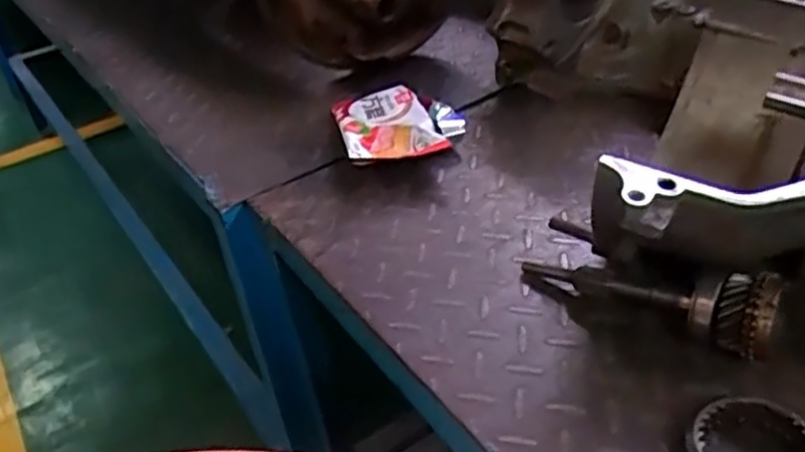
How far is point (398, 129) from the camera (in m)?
0.700
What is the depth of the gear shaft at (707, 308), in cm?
49.8
